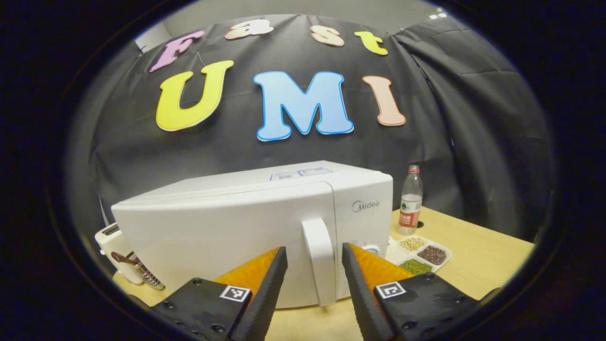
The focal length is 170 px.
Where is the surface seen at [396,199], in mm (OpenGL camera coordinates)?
(408, -141, -619)

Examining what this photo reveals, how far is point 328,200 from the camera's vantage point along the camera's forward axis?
0.515 ft

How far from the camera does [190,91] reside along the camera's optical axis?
0.457m

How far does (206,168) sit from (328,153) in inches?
17.13

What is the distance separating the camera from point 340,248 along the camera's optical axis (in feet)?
0.547

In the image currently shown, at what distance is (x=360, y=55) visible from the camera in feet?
2.049

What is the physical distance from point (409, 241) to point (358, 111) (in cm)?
56.6

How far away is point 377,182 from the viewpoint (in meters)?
0.163

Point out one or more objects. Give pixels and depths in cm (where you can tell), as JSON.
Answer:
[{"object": "table", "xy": [482, 262]}, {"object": "toaster", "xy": [121, 254]}, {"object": "bottle", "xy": [409, 196], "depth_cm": 38.0}, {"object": "handle", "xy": [319, 259]}, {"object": "control panel", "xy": [365, 227], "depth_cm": 16.9}, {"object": "microwave", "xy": [227, 231], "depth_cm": 14.0}]

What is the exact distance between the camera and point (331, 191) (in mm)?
156

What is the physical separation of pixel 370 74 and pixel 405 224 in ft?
2.489

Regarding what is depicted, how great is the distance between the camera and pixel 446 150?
0.690 metres

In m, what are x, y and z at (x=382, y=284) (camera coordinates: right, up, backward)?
(0.046, -0.076, -0.065)

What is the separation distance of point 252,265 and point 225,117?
0.548 m

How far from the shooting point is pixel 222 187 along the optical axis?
189 millimetres

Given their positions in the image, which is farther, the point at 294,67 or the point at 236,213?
the point at 294,67

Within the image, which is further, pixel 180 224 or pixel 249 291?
pixel 180 224

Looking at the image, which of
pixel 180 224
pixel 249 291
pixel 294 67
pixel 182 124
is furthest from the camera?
pixel 294 67
